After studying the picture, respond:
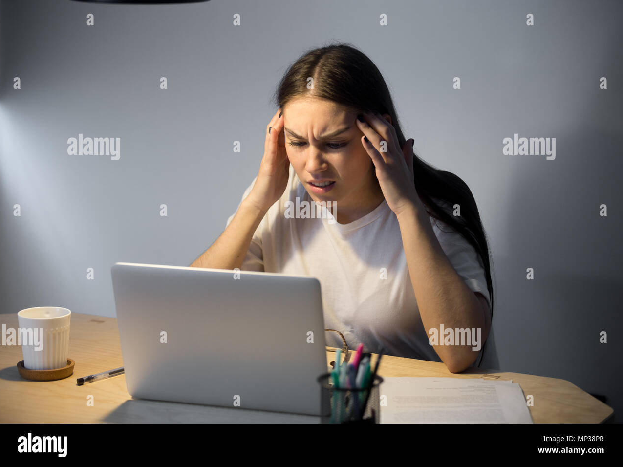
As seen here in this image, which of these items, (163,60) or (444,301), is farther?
(163,60)

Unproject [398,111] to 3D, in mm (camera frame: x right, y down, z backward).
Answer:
(327, -458, -2143)

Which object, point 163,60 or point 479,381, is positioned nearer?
point 479,381

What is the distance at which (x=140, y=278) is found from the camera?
0.98 metres

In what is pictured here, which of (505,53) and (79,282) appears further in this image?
(79,282)

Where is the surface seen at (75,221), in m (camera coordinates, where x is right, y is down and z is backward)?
(-1.15, -0.06, -2.76)

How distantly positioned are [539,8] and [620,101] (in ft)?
1.34

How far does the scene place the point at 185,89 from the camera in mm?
2517

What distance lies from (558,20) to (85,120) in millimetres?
2045

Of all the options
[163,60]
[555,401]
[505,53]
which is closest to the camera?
[555,401]

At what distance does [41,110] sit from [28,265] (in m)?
0.75

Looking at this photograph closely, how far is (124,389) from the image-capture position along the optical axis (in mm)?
1105

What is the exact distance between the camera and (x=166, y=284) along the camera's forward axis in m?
0.97

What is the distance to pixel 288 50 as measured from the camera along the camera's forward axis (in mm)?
2324

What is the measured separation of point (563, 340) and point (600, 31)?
1.04 m

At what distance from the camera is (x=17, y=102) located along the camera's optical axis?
8.93 feet

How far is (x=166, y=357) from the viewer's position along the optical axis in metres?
1.01

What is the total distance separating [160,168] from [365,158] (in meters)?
1.40

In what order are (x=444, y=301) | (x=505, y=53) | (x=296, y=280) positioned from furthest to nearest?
(x=505, y=53)
(x=444, y=301)
(x=296, y=280)

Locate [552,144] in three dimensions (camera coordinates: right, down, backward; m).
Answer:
(0.82, -0.30, -1.93)

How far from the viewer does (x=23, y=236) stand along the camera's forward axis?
2.77 m

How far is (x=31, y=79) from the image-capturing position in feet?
8.88

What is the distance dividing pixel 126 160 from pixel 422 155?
1.38m
